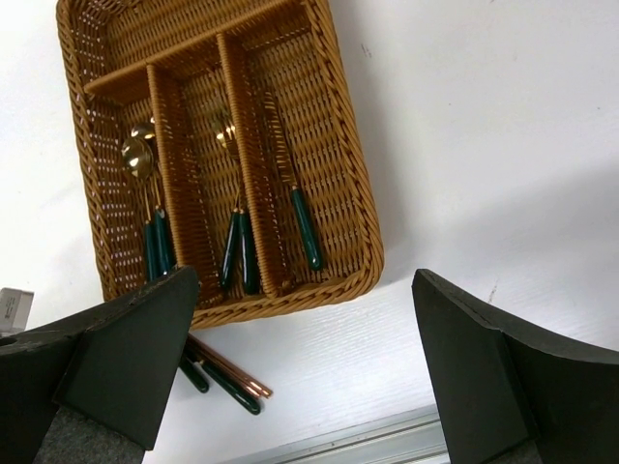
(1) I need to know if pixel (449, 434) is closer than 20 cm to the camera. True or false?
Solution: True.
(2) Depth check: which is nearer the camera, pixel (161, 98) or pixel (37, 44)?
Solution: Pixel (161, 98).
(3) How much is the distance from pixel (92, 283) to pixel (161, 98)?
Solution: Around 25.3 cm.
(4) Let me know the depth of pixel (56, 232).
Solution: Around 49.4 cm.
